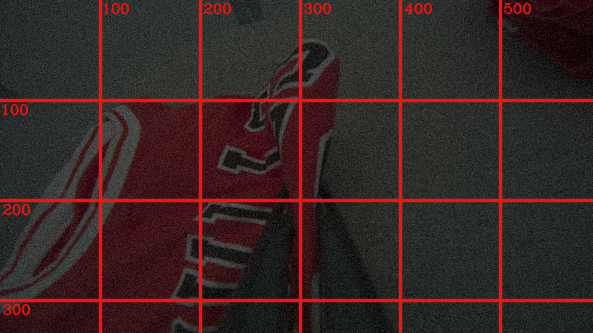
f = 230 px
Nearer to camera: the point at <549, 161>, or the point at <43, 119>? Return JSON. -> {"value": "point at <549, 161>"}
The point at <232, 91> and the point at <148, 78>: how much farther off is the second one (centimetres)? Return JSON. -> {"value_cm": 7.6}
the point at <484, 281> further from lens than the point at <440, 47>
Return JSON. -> {"value": false}
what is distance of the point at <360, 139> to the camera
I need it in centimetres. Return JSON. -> {"value_cm": 14.5}
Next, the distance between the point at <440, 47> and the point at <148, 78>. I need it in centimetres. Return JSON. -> {"value_cm": 32.1}
